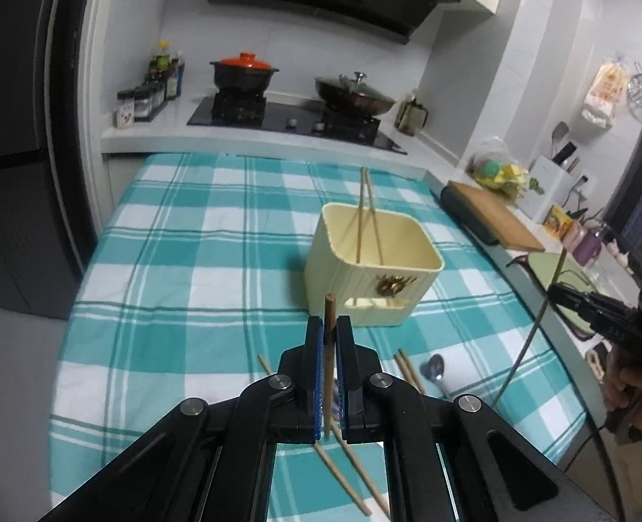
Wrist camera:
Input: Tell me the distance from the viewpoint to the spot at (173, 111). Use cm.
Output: About 79.1 cm from the camera.
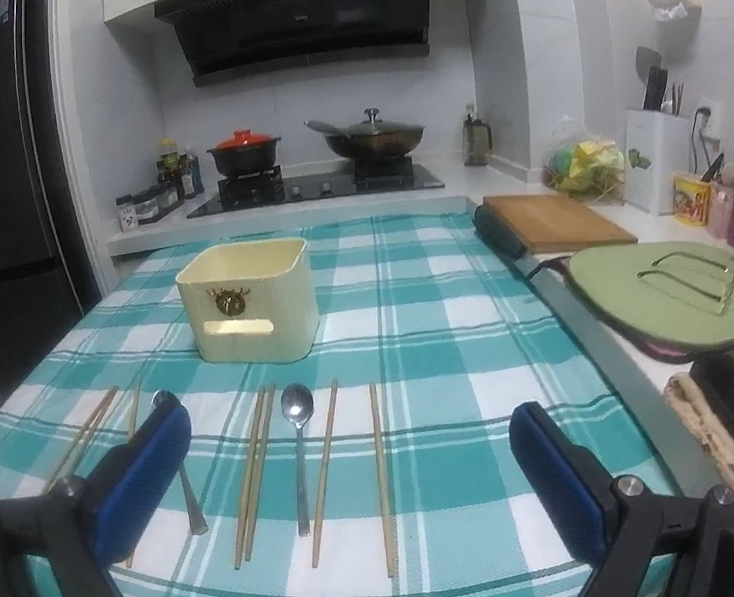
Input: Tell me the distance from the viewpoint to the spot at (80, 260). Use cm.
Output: About 90.4 cm from the camera.
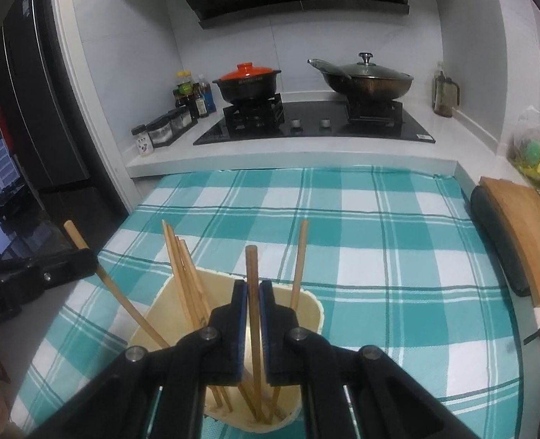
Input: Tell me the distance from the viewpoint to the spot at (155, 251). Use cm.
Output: About 44.9 cm from the camera.
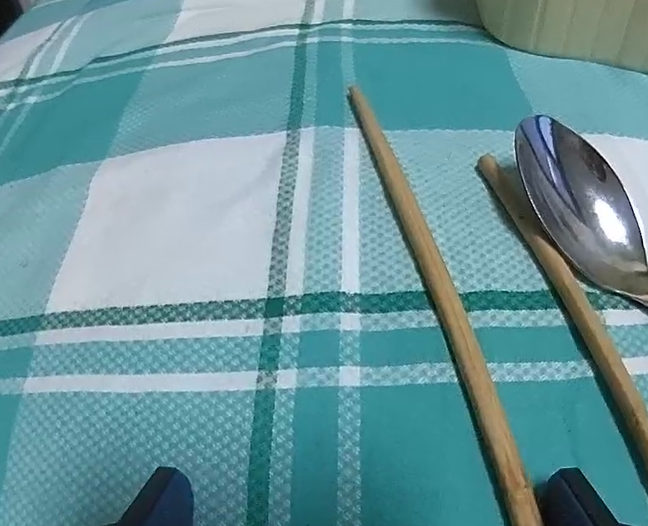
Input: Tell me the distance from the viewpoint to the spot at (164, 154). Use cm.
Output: About 19.3 cm from the camera.
